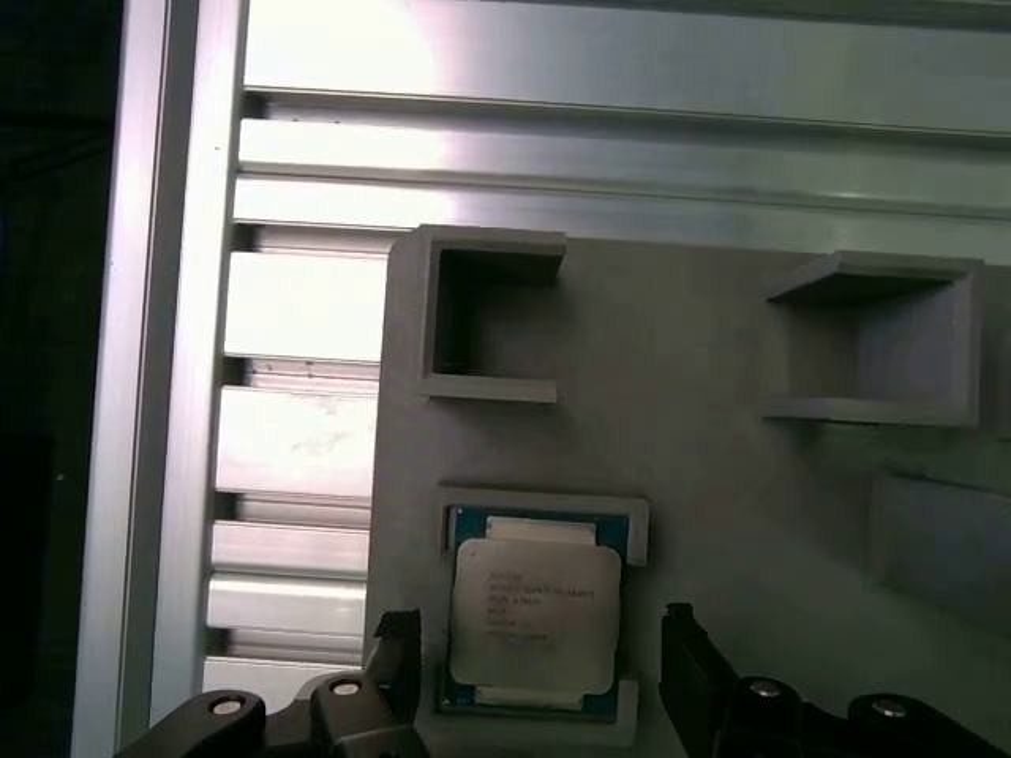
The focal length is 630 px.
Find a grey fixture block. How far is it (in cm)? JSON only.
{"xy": [872, 335], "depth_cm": 16.9}
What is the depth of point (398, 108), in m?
0.188
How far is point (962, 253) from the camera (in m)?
0.185
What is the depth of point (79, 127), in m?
1.015
